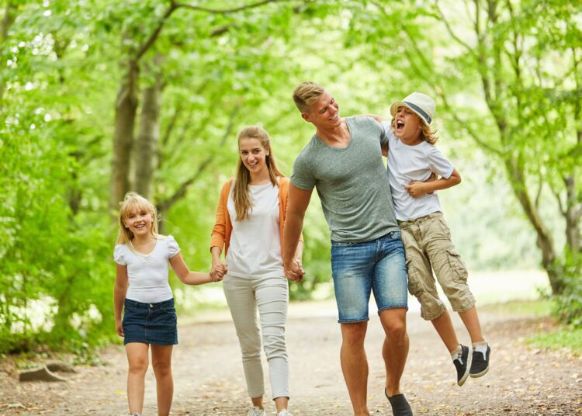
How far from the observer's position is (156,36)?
2383cm

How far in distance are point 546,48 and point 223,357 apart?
21.4ft

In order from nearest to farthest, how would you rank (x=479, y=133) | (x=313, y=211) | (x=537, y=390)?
(x=537, y=390)
(x=479, y=133)
(x=313, y=211)

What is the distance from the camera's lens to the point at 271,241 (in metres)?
11.0

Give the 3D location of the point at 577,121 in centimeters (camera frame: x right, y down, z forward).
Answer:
(419, -126, 2328)

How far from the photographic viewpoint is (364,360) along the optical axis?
10133 mm

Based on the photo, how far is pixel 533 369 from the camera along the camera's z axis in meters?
15.9

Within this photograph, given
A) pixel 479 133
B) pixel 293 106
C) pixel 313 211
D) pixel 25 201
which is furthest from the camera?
pixel 313 211

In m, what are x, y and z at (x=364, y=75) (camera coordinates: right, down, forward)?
(1.82, -3.29, 39.59)

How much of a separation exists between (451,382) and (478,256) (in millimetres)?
55932

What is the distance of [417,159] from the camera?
10.1 metres

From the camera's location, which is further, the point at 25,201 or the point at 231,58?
the point at 231,58

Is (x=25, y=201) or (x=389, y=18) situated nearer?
(x=25, y=201)

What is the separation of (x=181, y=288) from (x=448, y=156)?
778cm

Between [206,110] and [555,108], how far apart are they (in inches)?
872

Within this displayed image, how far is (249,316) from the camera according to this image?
1133 cm

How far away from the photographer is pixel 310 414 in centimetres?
1273

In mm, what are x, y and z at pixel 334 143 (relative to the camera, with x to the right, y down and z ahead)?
(274, -400, 9969)

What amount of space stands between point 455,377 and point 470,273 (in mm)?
58117

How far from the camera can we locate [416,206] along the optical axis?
10023 mm

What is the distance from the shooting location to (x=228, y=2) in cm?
3256

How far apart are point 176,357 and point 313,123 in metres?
14.0

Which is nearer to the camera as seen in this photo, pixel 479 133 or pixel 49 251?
pixel 49 251
